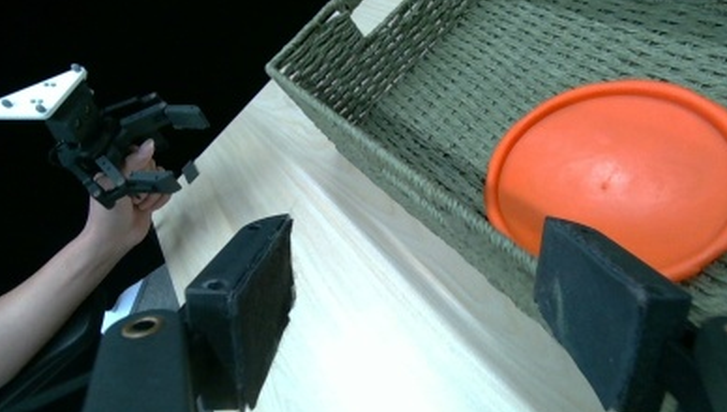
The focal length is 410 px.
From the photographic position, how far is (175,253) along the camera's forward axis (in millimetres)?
518

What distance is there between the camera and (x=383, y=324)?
1.020 feet

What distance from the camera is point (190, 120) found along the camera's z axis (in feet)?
1.407

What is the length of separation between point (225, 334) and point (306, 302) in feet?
0.996

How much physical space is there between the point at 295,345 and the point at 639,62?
35.2 centimetres

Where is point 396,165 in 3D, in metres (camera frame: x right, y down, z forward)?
(0.018, -0.021, 0.217)

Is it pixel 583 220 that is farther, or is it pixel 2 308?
pixel 2 308

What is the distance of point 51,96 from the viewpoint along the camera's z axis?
1.199 ft

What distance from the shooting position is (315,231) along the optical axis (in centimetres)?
40.0

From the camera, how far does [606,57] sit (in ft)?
1.037

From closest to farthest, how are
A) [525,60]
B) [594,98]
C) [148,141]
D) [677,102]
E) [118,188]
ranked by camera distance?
[677,102] < [594,98] < [525,60] < [118,188] < [148,141]

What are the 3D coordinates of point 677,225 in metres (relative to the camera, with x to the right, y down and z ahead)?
(0.178, 0.011, 0.225)

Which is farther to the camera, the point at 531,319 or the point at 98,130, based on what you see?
the point at 98,130

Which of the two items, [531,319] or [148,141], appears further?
[148,141]

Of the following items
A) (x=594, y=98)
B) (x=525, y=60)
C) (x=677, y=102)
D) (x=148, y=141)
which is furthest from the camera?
(x=148, y=141)

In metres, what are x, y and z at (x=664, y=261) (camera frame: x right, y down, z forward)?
(0.167, 0.031, 0.219)

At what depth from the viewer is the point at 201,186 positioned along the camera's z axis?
1.848ft

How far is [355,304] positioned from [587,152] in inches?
8.11

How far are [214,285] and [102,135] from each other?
0.422 m

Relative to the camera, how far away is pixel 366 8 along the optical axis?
0.555 metres

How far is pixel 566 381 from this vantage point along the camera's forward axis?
22.9 cm

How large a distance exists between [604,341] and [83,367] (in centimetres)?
59.5

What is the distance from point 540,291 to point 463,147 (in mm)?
259
